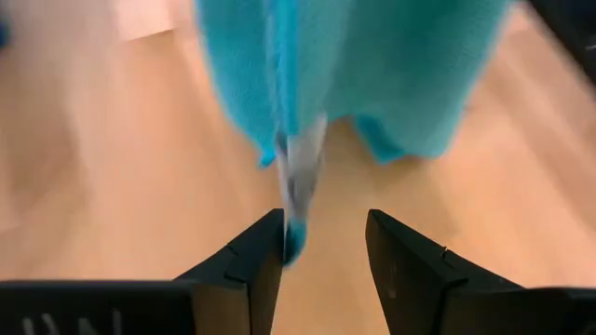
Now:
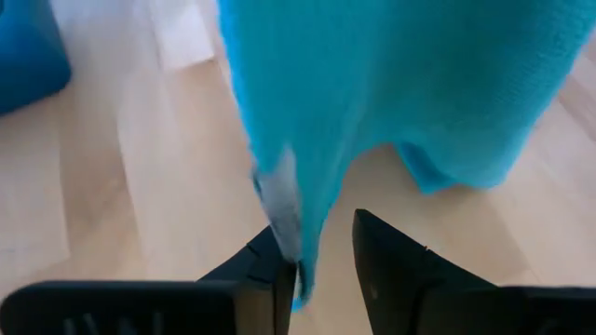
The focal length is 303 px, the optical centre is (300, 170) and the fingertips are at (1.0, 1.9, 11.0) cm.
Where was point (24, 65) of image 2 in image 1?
out of view
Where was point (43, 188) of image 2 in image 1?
out of view
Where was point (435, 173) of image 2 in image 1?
[388, 145]
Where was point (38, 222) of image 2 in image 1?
out of view
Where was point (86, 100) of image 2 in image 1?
[27, 71]
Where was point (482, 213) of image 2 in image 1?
[424, 184]
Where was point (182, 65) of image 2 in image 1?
[138, 35]
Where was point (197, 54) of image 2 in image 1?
[154, 23]
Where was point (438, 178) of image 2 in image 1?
[391, 149]
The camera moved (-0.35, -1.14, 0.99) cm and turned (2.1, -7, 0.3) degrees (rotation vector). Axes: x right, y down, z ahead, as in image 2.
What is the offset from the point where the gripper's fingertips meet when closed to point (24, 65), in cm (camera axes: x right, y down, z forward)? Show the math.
Match in image 1: out of view, so can't triangulate
Depth ~ 21.9 cm
Right of the camera ~ -20.2 cm
Down from the camera ~ -7.7 cm
Offset = (right, down, depth) - fingertips = (-20.2, -7.7, 21.9) - (1.0, 1.9, 11.0) = (-21.2, -9.6, 10.9) cm
If I closed now, would that point be between the fingertips? no
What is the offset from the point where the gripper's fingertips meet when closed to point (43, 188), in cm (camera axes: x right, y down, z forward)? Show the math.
Match in image 1: out of view, so can't triangulate
Depth ~ 22.2 cm
Right of the camera ~ -19.2 cm
Down from the camera ~ 1.4 cm
Offset = (right, down, depth) - fingertips = (-19.2, 1.4, 22.2) - (1.0, 1.9, 11.0) = (-20.2, -0.5, 11.2) cm
If I closed now, would that point be between the fingertips? no
